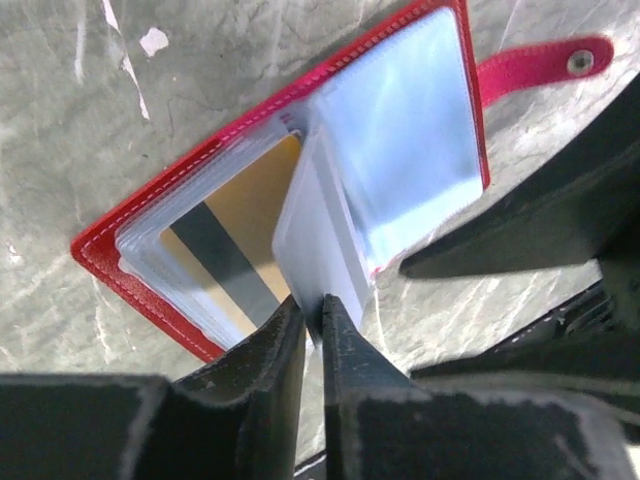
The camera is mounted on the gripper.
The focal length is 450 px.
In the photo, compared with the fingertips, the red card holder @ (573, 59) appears higher.
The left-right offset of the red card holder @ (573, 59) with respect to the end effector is 0.12 meters right.
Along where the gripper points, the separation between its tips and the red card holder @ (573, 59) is 0.13 meters.
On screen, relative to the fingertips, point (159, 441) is lower.
